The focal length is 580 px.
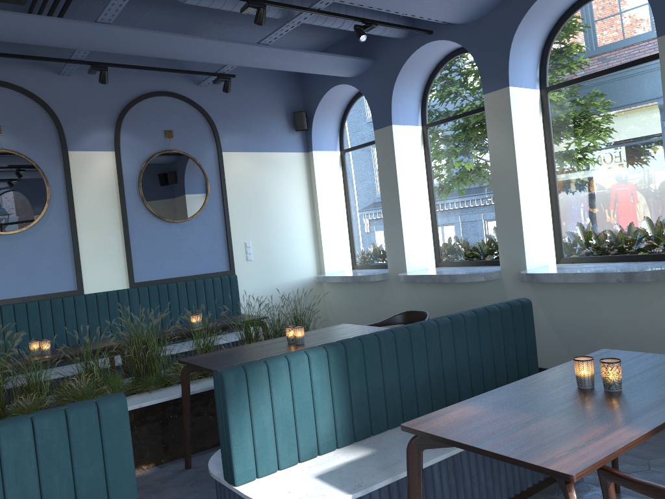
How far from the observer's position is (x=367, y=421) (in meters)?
2.90

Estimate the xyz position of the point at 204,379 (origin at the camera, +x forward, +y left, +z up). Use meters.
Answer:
(4.53, 1.01, -1.02)

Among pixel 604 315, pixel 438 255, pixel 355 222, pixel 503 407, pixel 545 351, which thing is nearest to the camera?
pixel 503 407

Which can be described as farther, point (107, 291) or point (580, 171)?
point (107, 291)

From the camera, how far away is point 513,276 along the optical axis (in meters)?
5.40

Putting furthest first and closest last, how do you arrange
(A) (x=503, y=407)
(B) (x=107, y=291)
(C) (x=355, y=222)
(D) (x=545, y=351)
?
(C) (x=355, y=222), (B) (x=107, y=291), (D) (x=545, y=351), (A) (x=503, y=407)

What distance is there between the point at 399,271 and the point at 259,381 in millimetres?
4268

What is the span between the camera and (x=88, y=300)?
6091mm

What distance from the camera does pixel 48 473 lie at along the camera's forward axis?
2.04 metres

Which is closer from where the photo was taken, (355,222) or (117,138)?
(117,138)

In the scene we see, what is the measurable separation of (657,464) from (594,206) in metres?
2.59

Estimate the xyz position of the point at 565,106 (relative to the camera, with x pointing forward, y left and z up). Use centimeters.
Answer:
(536, -217, 133)

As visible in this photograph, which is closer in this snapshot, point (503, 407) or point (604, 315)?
point (503, 407)

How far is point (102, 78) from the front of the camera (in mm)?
5798

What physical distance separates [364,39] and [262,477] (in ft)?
13.6

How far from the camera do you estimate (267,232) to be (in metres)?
7.49

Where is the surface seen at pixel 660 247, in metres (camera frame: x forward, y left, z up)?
(4.79, -2.73, 0.02)

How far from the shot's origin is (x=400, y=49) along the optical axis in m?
6.31

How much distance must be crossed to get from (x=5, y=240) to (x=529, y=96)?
17.4 feet

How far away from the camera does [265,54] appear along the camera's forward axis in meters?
5.90

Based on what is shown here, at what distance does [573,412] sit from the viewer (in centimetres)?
208

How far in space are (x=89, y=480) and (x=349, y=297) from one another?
18.0 ft

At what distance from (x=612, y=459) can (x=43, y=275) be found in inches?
224
